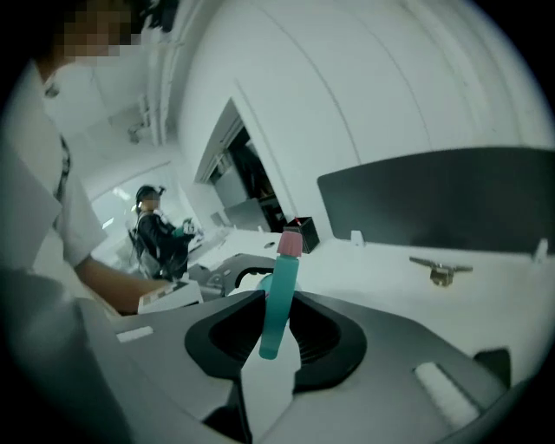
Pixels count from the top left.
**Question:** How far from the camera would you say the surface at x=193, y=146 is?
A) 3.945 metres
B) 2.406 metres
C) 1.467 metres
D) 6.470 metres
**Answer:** C)

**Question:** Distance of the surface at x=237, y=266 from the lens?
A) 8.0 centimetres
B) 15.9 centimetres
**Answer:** B)

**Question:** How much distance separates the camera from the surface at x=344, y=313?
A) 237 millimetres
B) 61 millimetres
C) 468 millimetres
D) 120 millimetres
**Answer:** B)

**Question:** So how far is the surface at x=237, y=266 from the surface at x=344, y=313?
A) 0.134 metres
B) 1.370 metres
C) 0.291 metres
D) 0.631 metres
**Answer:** A)

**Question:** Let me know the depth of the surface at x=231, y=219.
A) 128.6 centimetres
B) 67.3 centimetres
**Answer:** A)

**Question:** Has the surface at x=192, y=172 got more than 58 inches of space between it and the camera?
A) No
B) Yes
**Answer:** B)

